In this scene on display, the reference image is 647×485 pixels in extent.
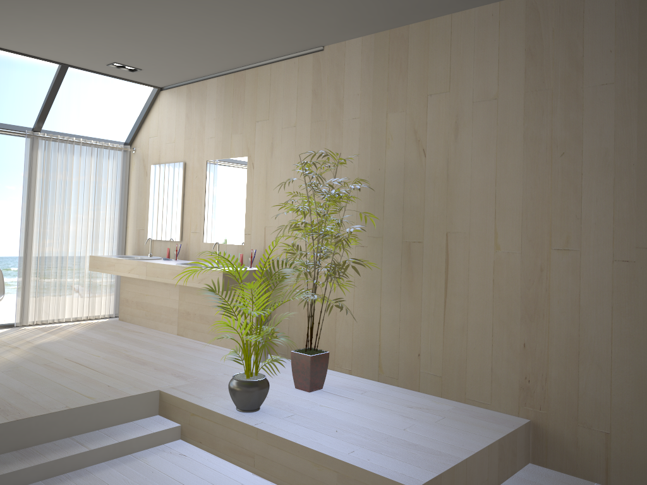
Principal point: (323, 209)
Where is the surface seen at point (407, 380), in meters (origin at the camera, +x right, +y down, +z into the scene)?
(0.62, 1.27, 4.14)

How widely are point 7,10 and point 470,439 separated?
4469mm

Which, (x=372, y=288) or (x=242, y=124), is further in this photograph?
(x=242, y=124)

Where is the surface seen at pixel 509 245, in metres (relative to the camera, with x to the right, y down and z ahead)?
(1.22, 0.24, 3.68)

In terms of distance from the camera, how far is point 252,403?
3431mm

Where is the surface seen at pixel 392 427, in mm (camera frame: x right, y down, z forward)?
(407, 1289, 3292)

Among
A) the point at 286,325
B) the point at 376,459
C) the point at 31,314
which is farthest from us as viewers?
the point at 31,314

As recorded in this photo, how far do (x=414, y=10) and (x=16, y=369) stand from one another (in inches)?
158

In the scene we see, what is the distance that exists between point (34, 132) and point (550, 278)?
5.35m

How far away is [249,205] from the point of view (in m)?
5.41

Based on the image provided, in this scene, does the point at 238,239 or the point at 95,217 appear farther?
the point at 95,217

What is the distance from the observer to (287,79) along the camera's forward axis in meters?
5.16

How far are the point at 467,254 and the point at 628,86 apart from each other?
4.68ft

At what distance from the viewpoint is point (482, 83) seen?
3871 mm

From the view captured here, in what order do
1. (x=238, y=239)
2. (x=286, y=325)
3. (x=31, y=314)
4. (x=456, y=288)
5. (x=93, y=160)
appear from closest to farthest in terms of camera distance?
(x=456, y=288), (x=286, y=325), (x=238, y=239), (x=31, y=314), (x=93, y=160)

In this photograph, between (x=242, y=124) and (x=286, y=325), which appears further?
(x=242, y=124)

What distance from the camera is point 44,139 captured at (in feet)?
19.9

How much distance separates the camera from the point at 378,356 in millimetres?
4320

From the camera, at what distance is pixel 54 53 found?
5.38 metres

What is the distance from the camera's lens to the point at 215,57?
5.32 m

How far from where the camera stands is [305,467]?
9.69 ft

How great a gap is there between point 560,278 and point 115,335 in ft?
14.3

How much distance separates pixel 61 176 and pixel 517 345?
5062 mm
